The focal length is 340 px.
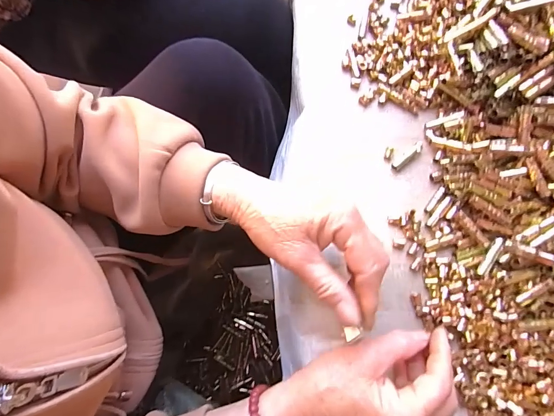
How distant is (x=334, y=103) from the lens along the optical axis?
38.2cm

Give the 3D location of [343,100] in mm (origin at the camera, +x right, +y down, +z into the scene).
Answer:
(75, -121, 380)

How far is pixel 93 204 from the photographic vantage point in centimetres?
32.9

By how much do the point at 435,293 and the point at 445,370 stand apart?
0.264 feet

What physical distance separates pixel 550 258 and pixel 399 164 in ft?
0.498

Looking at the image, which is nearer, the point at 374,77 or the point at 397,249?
the point at 397,249

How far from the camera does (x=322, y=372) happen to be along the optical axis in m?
0.257

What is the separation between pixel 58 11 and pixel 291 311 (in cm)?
53.5

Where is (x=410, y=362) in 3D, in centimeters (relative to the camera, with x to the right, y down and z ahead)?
(11.3, 13.1, 28.7)

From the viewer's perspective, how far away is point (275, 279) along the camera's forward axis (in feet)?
1.229

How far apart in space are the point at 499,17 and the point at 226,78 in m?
0.284

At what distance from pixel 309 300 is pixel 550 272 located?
0.213 meters

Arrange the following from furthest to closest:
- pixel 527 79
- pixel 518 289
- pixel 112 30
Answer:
pixel 112 30, pixel 527 79, pixel 518 289

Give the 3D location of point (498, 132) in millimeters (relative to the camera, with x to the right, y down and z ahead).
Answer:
(222, -76, 338)

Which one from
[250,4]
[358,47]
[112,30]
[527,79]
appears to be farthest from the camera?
[112,30]

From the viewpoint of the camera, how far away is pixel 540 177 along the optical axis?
1.058 ft

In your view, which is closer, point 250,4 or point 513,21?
point 513,21

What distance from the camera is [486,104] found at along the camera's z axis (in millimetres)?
345

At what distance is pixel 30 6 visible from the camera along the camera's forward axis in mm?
480

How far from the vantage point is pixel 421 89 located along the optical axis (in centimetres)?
37.0

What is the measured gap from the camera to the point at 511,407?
10.49 inches

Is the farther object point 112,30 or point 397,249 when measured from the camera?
point 112,30

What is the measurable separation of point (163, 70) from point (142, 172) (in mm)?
133
